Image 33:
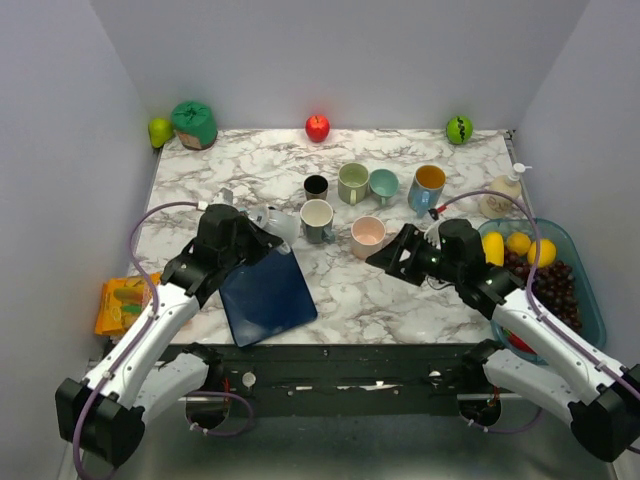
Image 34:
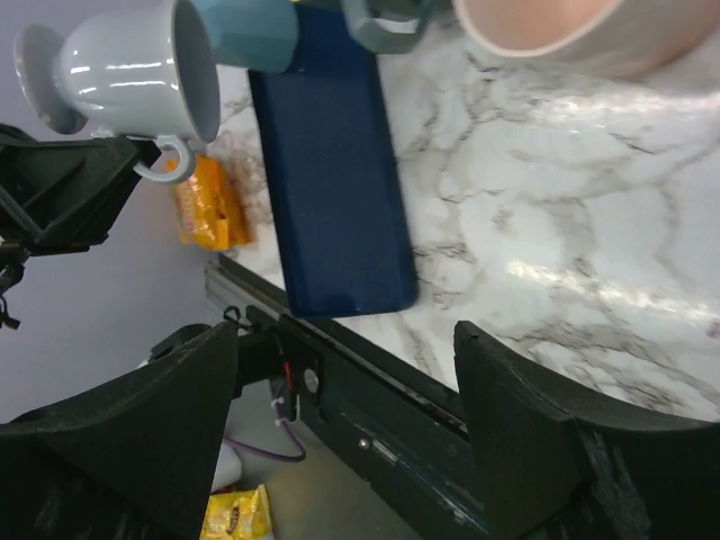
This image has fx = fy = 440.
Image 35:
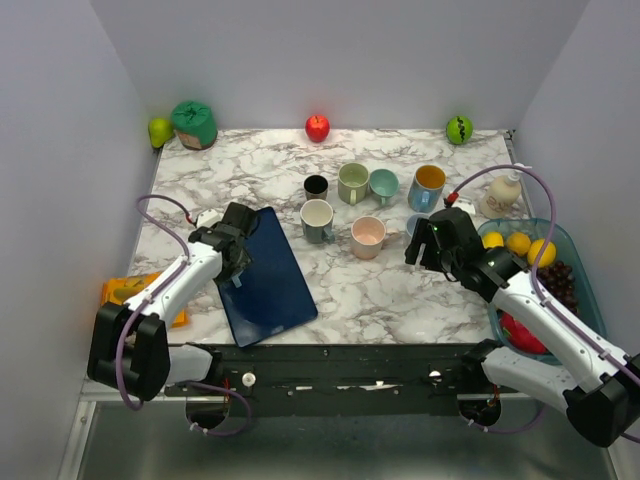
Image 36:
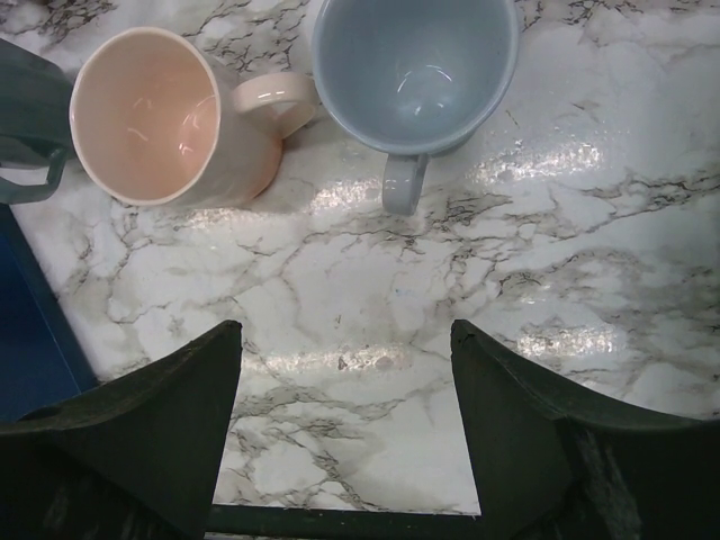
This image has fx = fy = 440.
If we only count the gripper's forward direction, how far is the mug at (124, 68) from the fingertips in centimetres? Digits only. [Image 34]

16.9

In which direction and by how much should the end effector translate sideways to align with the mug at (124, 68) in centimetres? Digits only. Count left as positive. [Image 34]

12.8

